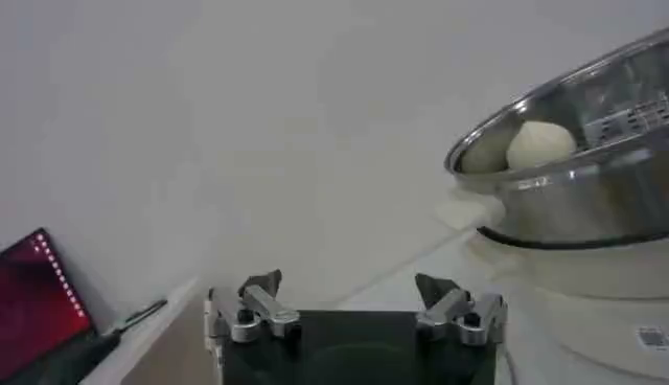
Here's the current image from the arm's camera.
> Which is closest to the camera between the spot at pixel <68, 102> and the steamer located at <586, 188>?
It's the steamer located at <586, 188>.
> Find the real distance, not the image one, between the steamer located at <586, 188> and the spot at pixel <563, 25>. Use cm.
Around 51.5 cm, point to point.
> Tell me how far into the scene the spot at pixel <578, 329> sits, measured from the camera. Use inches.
About 12.5 in.
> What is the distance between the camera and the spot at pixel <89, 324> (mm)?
711 mm.
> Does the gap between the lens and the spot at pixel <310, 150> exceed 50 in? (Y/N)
N
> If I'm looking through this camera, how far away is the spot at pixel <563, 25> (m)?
I'd say 0.599 m.
